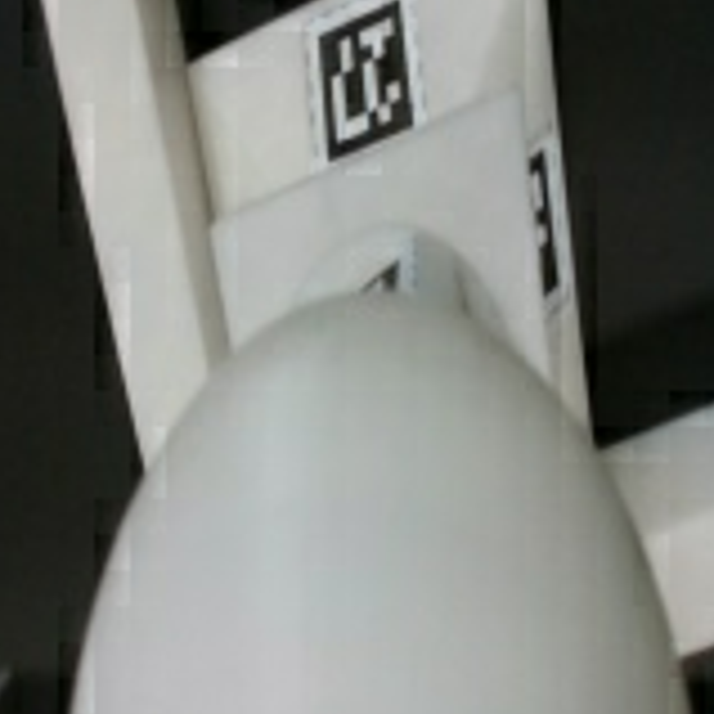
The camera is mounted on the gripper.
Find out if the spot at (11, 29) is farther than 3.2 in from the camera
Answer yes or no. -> Yes
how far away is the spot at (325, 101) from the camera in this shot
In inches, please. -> 6.5 in
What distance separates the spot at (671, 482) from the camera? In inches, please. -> 6.9 in
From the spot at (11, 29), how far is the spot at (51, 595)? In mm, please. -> 93 mm
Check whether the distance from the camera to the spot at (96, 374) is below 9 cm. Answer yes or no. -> No
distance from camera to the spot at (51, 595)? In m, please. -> 0.210 m
